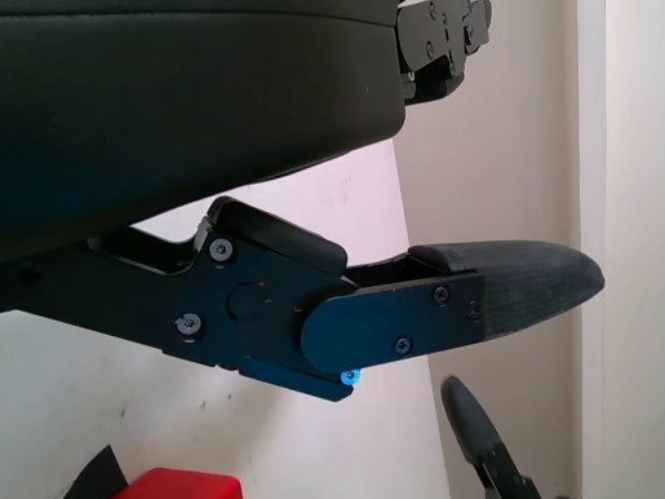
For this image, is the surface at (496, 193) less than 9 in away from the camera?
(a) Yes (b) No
b
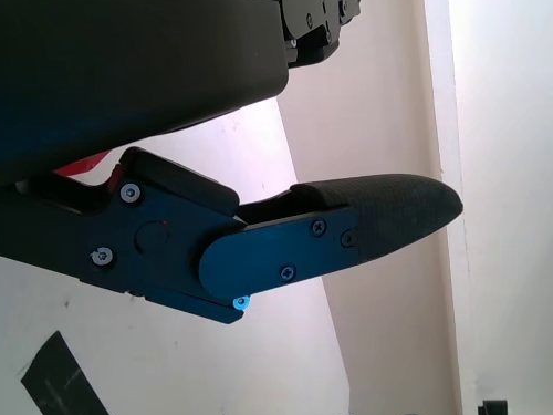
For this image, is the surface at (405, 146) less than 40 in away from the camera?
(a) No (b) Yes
b
